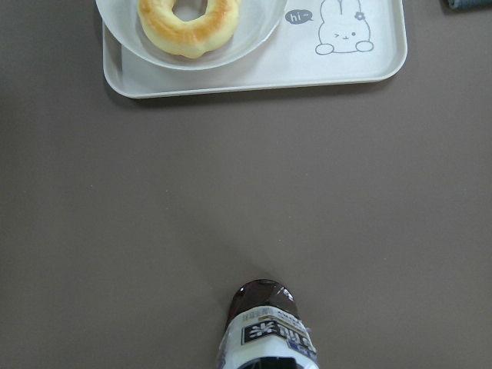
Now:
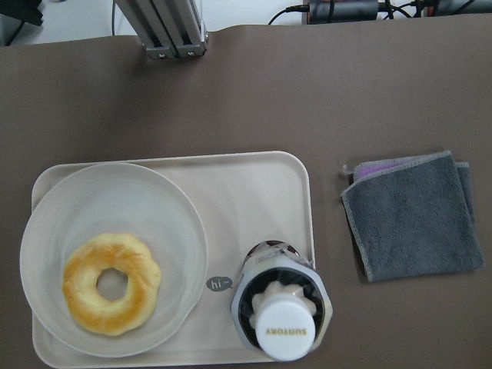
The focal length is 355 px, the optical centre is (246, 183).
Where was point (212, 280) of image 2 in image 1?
[291, 13]
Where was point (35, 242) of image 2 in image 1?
out of view
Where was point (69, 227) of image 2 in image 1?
out of view
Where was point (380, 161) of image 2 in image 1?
out of view
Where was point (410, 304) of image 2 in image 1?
out of view
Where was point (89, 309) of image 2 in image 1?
[169, 22]
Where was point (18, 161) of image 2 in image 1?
out of view
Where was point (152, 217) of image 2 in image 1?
out of view
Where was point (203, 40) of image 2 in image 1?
out of view
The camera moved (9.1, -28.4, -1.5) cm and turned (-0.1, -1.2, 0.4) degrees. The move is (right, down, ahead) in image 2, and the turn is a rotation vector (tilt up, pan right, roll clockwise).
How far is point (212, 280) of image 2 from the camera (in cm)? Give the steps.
In image 1: (291, 13)
Lens distortion: small
With the camera's turn undone = (291, 13) rotated by (0.1, 1.2, -0.4) degrees = (297, 11)
Shift in y = 11 − 280 = -269 px
Pixels from centre = 11 − 183 = -172 px
Depth = (focal length × move down − pixels from centre × move ahead) ÷ shift = (355 × (-28.4) − (-172) × (-1.5)) ÷ (-269) = (-10082 − 258) ÷ (-269) = -10340 ÷ (-269) = 38.4 cm
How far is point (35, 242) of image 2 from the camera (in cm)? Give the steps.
In image 1: out of view, so can't triangulate
Depth by eye ≈ 38.3 cm
